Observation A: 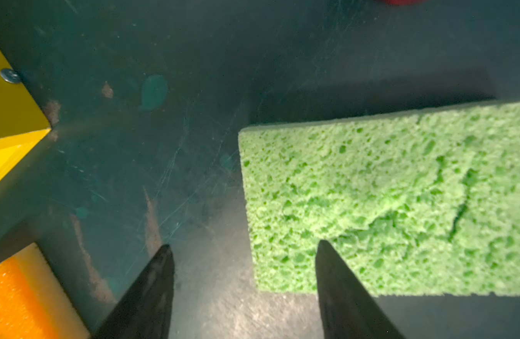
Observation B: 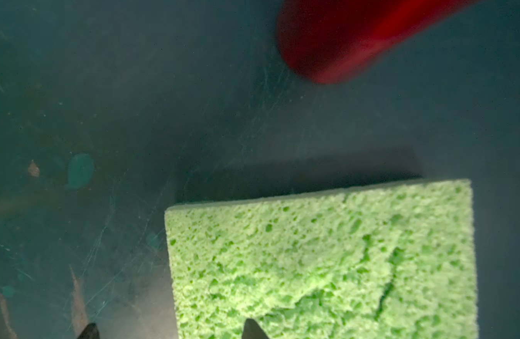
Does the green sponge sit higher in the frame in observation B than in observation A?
No
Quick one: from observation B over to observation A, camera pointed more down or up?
Down
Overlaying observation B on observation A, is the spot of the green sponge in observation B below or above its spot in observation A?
Below
